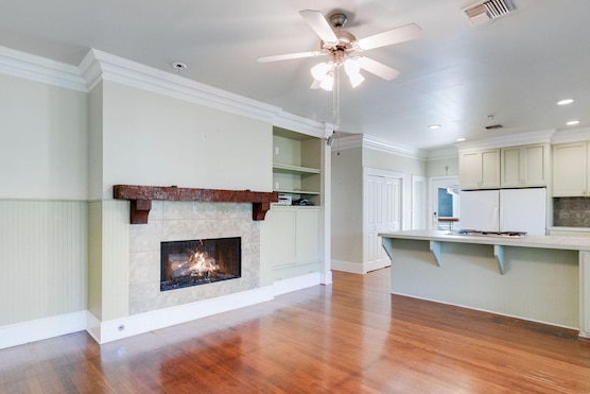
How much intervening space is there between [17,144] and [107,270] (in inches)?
56.0

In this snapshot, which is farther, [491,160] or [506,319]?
[491,160]

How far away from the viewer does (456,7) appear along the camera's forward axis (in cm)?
229

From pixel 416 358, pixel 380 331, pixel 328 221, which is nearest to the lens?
pixel 416 358

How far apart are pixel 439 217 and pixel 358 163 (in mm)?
2975

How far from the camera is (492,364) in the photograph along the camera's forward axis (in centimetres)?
253

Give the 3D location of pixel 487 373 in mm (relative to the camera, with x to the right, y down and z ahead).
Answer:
(1463, 1337, 2394)

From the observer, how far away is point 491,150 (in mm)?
6325

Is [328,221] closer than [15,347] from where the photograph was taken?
No

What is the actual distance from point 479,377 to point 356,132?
14.7ft

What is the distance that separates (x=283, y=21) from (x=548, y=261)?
11.8 feet

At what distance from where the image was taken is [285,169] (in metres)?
5.28

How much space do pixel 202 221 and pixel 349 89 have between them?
2.33m

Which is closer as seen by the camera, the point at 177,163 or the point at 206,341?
the point at 206,341

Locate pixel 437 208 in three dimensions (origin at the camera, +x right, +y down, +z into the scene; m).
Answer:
(3.48, 0.29, 7.85)

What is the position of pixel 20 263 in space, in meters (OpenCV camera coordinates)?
(-2.57, 0.63, 3.19)

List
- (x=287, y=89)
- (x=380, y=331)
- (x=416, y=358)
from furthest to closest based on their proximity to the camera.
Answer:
1. (x=287, y=89)
2. (x=380, y=331)
3. (x=416, y=358)

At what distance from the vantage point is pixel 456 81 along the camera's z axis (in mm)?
3581

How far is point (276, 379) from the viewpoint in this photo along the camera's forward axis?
239 centimetres

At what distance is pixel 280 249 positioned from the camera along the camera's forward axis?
16.1 feet

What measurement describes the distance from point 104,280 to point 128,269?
23 cm

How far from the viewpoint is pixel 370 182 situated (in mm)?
6483

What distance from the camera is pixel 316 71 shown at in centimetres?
261
